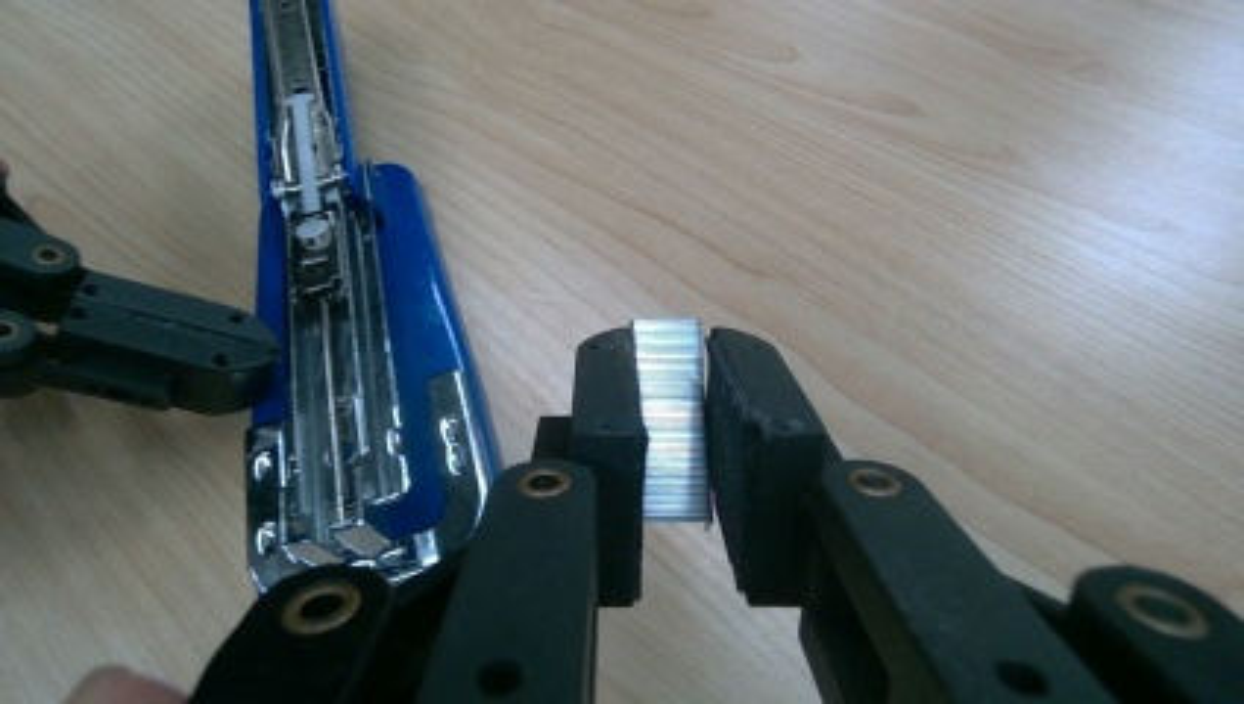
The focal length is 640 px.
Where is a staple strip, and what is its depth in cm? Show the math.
Location: (673, 426)
Edges: (668, 320), (675, 519)
Apparent size = √((675 - 668)² + (519 - 320)²) = 199 px
Physical size ≈ 3.0 cm
Depth = focal length · physical size / apparent size = 640 · 3.0 / 199 = 9.6 cm
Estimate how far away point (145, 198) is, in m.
0.213
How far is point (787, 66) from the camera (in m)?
0.237
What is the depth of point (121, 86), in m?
0.242
